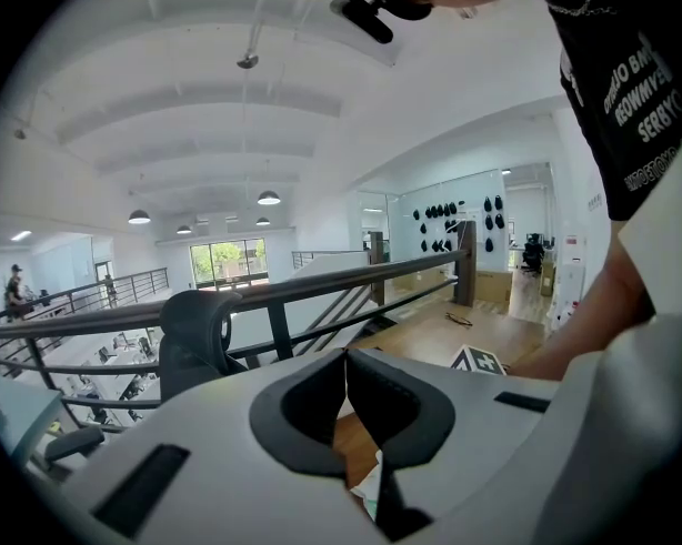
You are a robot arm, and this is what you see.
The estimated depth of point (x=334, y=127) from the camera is 106 inches.
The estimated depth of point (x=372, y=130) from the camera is 77 inches.
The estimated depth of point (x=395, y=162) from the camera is 76 inches.
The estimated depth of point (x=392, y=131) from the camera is 67 inches.
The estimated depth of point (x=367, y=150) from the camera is 85 inches.
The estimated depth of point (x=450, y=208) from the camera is 116 inches.
